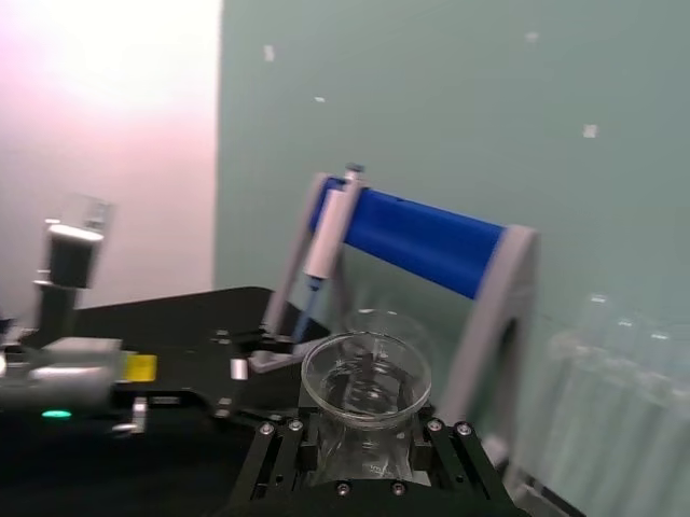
* **estimated depth of the surface at (164,394):** 0.323 meters
* **the surface at (212,424) depth (from camera):** 0.332 meters
* **sensor-to-surface at (215,446) distance:** 0.438 meters
* **depth excess of the surface at (76,128) over the surface at (657,311):** 0.492 meters
